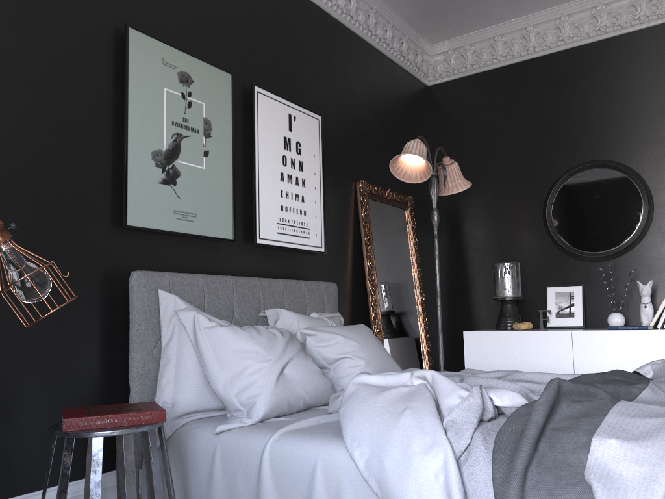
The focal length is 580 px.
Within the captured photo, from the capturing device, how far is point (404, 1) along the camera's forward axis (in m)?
5.29

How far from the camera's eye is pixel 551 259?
5.43m

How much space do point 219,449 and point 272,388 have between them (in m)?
0.35

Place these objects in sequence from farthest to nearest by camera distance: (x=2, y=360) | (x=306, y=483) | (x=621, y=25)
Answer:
(x=621, y=25)
(x=2, y=360)
(x=306, y=483)

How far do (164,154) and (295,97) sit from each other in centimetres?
144

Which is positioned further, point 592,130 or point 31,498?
point 592,130

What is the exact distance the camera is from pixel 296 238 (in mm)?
4059

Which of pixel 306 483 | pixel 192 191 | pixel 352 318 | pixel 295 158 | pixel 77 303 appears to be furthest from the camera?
pixel 352 318

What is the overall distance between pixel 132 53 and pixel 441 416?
7.81 ft

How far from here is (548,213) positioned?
543 centimetres

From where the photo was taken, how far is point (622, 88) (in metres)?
5.18

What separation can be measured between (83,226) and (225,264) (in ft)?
3.13

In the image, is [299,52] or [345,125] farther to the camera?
[345,125]

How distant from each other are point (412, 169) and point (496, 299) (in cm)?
176

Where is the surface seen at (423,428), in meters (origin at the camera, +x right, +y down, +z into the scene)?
(0.31, 0.58, 1.99)

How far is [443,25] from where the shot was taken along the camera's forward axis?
5746mm

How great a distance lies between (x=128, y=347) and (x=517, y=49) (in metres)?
4.73

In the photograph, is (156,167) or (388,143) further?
(388,143)

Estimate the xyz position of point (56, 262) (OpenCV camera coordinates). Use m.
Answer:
(-1.27, 0.01, 2.64)

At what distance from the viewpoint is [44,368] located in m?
2.56

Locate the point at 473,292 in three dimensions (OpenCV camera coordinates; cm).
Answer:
(143, 32, 584)

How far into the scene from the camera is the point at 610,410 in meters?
1.84

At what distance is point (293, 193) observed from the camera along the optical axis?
408cm
